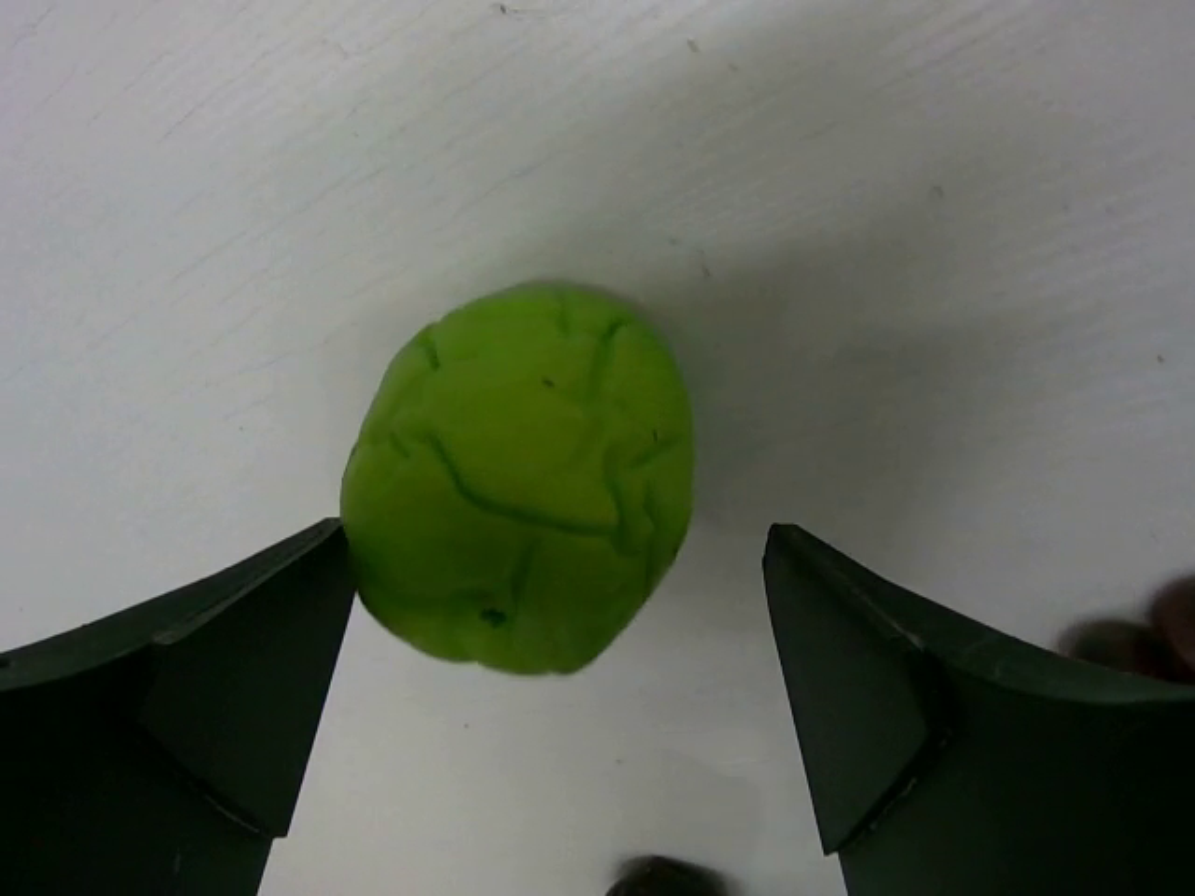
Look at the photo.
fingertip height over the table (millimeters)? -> approx. 31 mm
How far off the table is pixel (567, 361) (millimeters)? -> approx. 30 mm
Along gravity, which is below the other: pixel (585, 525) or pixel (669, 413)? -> pixel (669, 413)
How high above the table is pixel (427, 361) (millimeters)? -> approx. 33 mm
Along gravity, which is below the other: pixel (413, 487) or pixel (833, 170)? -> pixel (833, 170)
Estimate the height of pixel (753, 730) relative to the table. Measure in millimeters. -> approx. 0 mm
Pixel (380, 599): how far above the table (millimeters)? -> approx. 59 mm
